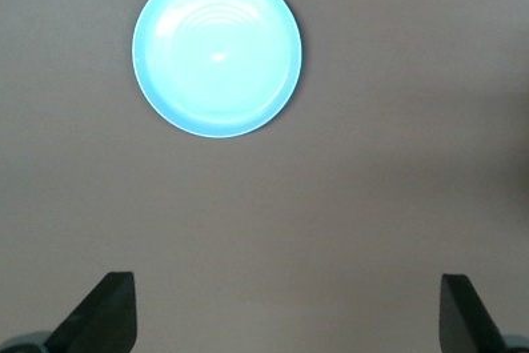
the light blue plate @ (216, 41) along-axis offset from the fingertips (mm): 419
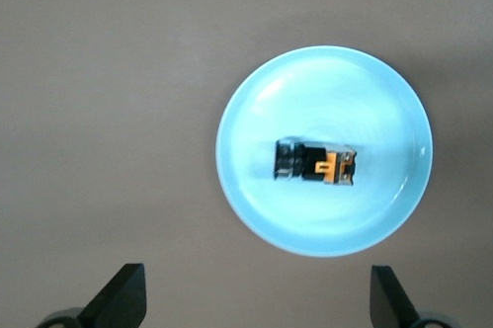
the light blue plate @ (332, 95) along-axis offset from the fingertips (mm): 178
